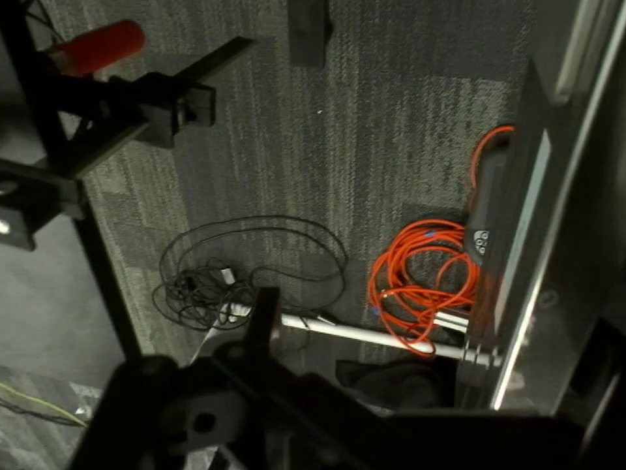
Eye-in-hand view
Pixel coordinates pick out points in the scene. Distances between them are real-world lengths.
Distance between the spot at column 210, row 319 and the spot at column 474, row 92 please 103.4 centimetres.
What's the depth to the spot at column 474, row 92? 94.1 centimetres.
Distance of the spot at column 210, row 319 from the lens? 153.3 centimetres.
Am I right that the spot at column 171, row 409 is closer to the camera than the spot at column 22, row 316, or not? Yep.
What's the difference between how far the spot at column 317, row 29 is and how far the spot at column 15, row 272 is from the camera? 64.1 centimetres.
Using depth, how far is the spot at column 485, row 26 from the spot at column 15, row 272? 86.7 centimetres.
How far is the spot at column 485, row 26 from me, looking through this camera? 86.7 centimetres.
